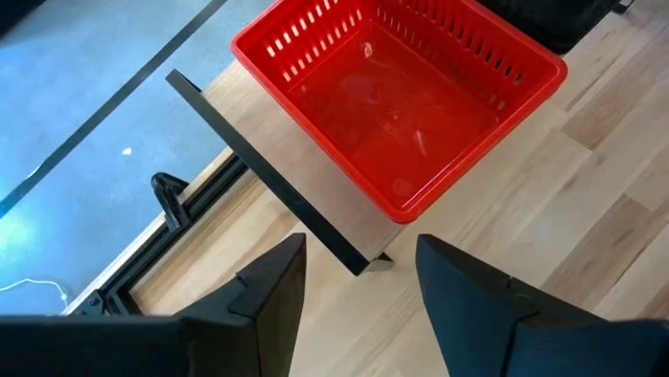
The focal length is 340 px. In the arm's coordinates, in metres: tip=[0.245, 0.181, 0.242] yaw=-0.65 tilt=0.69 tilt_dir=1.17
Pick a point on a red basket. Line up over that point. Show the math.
Red basket: pixel (408, 79)
Spot straight below the gripper: (398, 286)
Gap right in the image ≈ 0.020 m
Gap up in the image ≈ 0.134 m
Image right, in the arm's axes = (cos(yaw), sin(yaw)) = (cos(-0.65), sin(-0.65)) = (0.796, -0.605)
Image up, in the arm's axes = (-sin(yaw), cos(yaw)) = (0.605, 0.796)
Move = gap right * image right + gap up * image up = 0.020 * (0.796, -0.605) + 0.134 * (0.605, 0.796) = (0.097, 0.095) m
Target = tip + move = (0.245, 0.181) + (0.097, 0.095) = (0.342, 0.276) m
Distance to move = sqrt(0.097^2 + 0.095^2) = 0.136 m
Lined up to begin with (within 0.02 m)? 0.136 >= 0.02, so no
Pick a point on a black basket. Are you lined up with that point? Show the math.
Black basket: pixel (556, 21)
Spot straight below the gripper: (398, 286)
Gap right in the image ≈ 0.099 m
Gap up in the image ≈ 0.126 m
Image right, in the arm's axes = (cos(yaw), sin(yaw)) = (cos(-0.65), sin(-0.65)) = (0.796, -0.605)
Image up, in the arm's axes = (-sin(yaw), cos(yaw)) = (0.605, 0.796)
Move = gap right * image right + gap up * image up = 0.099 * (0.796, -0.605) + 0.126 * (0.605, 0.796) = (0.155, 0.040) m
Target = tip + move = (0.245, 0.181) + (0.155, 0.040) = (0.400, 0.221) m
Distance to move = sqrt(0.155^2 + 0.040^2) = 0.160 m
Lined up (within 0.02 m)? 0.160 >= 0.02, so no
